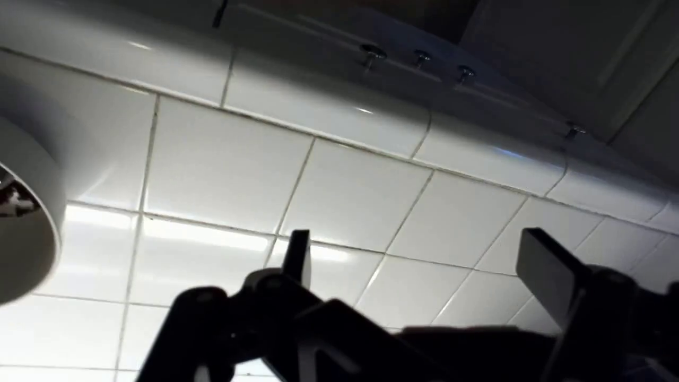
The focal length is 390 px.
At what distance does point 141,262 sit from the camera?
0.35 m

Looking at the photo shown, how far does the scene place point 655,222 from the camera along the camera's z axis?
17.10 inches

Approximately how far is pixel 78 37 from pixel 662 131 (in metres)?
0.71

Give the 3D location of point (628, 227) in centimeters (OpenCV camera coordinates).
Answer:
(32.1, 3.9, 43.6)

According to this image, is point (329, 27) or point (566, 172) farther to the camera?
point (329, 27)

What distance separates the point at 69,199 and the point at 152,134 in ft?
0.29

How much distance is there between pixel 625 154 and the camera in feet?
2.01

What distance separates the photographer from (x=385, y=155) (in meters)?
0.33

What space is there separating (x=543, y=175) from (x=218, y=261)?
1.051 ft

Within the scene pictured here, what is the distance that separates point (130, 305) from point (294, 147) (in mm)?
235

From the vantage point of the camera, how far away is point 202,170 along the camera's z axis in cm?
30.9

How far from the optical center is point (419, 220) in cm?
37.9

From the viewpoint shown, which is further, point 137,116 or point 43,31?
point 137,116

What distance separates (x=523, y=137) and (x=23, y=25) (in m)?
0.39

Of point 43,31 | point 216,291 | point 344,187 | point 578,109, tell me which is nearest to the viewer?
point 216,291

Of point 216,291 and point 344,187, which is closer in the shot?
point 216,291

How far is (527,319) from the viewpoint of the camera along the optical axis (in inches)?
19.98

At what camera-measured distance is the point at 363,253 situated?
1.281 feet

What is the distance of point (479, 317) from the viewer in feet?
1.59

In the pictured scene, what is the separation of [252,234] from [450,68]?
468mm

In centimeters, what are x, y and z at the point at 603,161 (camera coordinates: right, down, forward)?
(30.7, -3.8, 45.6)

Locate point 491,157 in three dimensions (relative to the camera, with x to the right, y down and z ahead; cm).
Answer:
(13.5, -3.2, 35.1)

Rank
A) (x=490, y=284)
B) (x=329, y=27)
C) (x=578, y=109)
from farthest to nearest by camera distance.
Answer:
(x=578, y=109)
(x=329, y=27)
(x=490, y=284)
